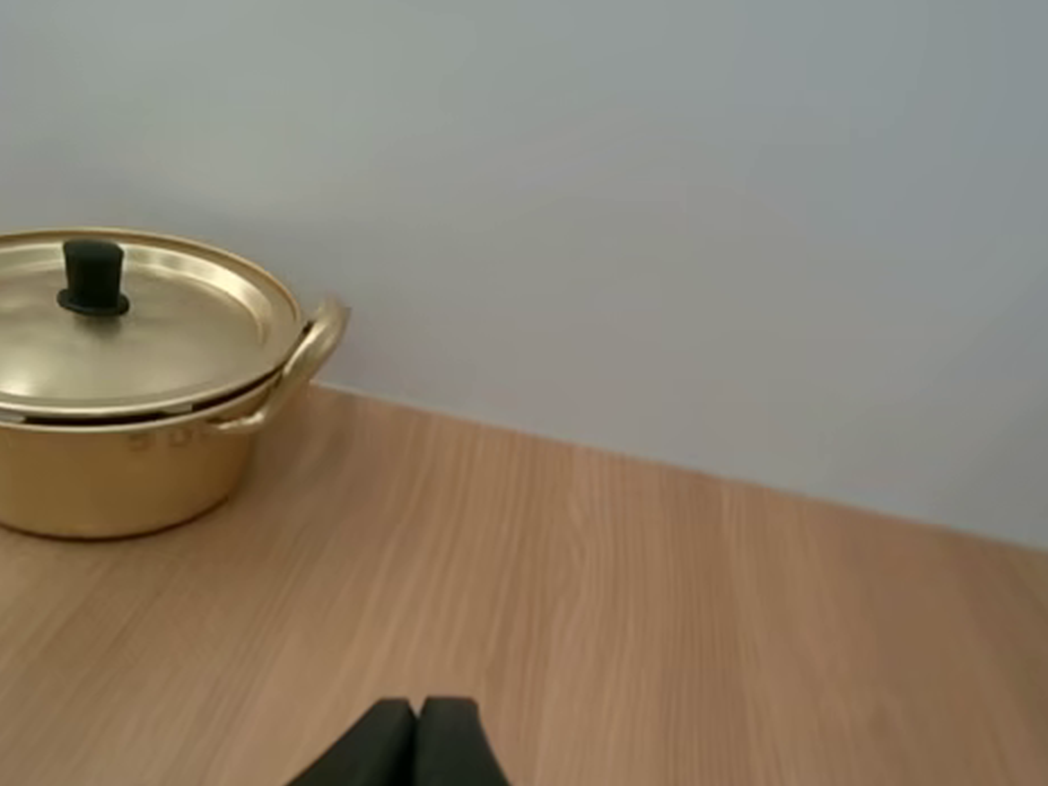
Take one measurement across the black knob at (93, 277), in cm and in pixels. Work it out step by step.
True size ≈ 3.0 cm
Opposite edges: (93, 240), (93, 315)
Size in pixels = 315 − 240 = 75 px
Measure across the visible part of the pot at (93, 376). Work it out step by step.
True size ≈ 12.6 cm
Opposite edges: (55, 537), (76, 230)
Size in pixels = √((76 − 55)² + (537 − 230)²) = 308 px
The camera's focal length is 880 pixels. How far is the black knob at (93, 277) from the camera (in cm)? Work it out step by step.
Depth = focal length × true size ÷ size in pixels = 880 × 3.0 ÷ 75 = 35.2 cm
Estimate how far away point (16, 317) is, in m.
0.34
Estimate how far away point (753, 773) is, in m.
0.32
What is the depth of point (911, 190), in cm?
40.3
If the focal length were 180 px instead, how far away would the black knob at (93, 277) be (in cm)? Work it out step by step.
Depth = focal length × true size ÷ size in pixels = 180 × 3.0 ÷ 75 = 7.2 cm
